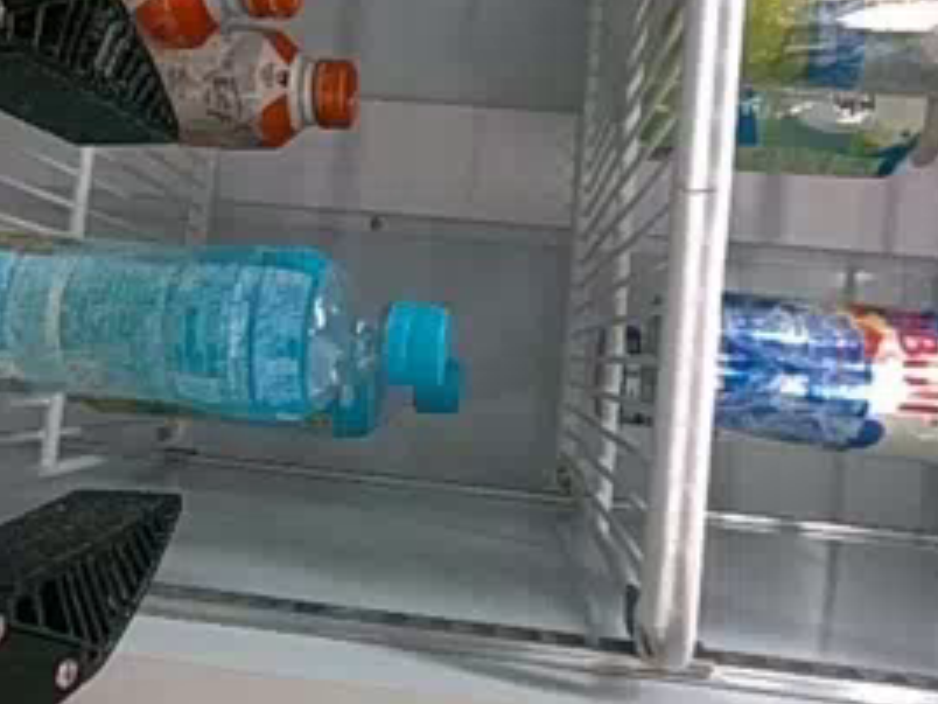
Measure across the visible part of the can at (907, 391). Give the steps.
Real span ≈ 4.7 cm
Edge pixels: (902, 454), (915, 311)
Span in the image = sqrt((915 - 902)^2 + (454 - 311)^2) = 144 px
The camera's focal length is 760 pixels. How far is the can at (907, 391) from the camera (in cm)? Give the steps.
Depth = focal length * real span / span in the image = 760 * 4.7 / 144 = 24.8 cm
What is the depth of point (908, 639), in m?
0.28
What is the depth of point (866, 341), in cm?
24.5
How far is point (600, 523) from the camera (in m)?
0.37
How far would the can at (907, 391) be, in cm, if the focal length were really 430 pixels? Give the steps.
Depth = focal length * real span / span in the image = 430 * 4.7 / 144 = 14.0 cm
